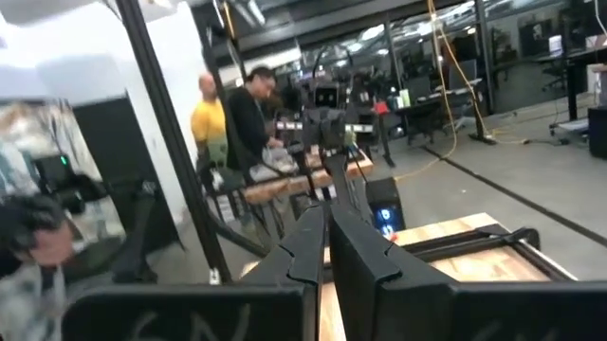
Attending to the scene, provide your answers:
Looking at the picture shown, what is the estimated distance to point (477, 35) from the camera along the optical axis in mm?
4344

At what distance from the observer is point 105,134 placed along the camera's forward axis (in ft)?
9.686

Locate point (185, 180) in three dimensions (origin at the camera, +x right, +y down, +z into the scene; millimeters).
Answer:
(-278, 29, 733)

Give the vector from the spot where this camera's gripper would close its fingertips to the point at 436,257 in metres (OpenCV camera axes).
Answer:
(0.327, 0.205, 0.664)

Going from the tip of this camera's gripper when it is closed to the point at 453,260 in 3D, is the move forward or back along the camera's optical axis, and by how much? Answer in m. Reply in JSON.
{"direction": "forward", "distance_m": 0.643}

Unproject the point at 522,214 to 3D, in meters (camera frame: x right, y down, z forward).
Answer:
(1.710, 0.361, 2.384)

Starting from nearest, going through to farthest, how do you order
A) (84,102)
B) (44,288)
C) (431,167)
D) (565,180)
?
(44,288) → (565,180) → (84,102) → (431,167)

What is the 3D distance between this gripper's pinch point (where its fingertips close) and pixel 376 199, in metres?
2.122

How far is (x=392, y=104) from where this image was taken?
426.0 cm

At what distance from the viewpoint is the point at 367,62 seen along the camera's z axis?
4528 mm

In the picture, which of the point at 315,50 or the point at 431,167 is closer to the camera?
the point at 431,167

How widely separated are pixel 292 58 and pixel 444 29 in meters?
2.204

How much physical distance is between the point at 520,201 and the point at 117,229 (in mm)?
3492

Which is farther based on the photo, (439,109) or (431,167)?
(439,109)

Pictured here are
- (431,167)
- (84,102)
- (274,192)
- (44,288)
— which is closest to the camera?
(274,192)

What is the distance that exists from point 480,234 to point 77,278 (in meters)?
2.291

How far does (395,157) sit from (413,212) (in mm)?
1988

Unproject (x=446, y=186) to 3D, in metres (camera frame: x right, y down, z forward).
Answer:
(1.523, 0.190, 3.266)

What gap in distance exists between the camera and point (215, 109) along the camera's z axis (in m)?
2.935

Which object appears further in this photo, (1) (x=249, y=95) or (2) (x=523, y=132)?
(2) (x=523, y=132)

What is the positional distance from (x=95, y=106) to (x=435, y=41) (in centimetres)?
434.0

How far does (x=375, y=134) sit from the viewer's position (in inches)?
20.86

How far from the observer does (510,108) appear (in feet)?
14.744

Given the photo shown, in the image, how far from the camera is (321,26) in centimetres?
447.1

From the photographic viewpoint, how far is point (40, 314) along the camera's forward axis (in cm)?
221.1

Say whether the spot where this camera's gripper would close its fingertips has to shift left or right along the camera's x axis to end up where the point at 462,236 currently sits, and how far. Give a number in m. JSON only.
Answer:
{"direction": "right", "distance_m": 0.413}

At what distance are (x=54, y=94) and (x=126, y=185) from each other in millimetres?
1023
